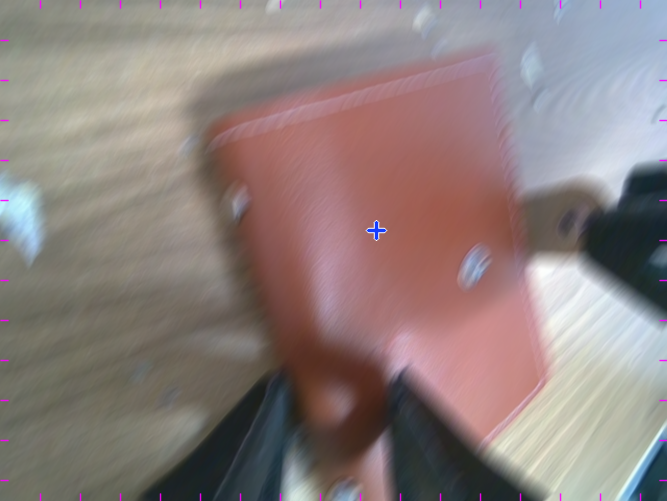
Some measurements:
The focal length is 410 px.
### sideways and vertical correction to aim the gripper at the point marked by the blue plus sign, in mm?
right 9 mm, up 37 mm

